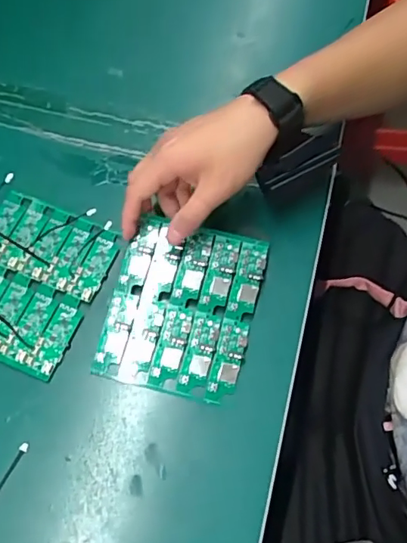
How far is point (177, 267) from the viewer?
17.89 inches

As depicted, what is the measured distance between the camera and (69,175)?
50.7cm

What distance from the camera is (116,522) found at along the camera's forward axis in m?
0.384

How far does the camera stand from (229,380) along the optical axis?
42.7cm

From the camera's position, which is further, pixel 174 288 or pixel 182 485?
pixel 174 288

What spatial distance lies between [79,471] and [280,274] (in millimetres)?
246

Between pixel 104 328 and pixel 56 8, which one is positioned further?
pixel 56 8

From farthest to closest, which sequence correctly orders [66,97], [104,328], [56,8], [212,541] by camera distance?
[56,8] > [66,97] > [104,328] > [212,541]

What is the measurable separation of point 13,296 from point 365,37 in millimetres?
369

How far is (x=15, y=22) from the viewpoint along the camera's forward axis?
0.923 m

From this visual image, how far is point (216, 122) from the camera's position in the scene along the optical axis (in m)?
0.421

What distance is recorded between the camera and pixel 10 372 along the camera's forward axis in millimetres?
425

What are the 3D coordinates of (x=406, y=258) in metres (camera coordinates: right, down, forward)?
(0.229, -0.013, 0.603)

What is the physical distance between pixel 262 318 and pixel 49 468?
0.222m

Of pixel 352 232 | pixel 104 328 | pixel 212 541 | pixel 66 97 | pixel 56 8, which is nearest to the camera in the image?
pixel 212 541

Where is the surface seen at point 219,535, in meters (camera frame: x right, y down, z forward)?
(0.012, 0.204, 0.392)

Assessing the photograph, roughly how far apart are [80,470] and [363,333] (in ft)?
1.007

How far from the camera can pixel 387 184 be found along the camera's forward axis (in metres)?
1.283

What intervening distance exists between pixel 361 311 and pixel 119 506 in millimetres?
330

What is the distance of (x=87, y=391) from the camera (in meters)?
0.423

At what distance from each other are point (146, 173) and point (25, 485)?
0.861ft

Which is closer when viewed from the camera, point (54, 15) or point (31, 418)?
point (31, 418)

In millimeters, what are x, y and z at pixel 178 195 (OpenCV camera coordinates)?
(-23, -68, 482)
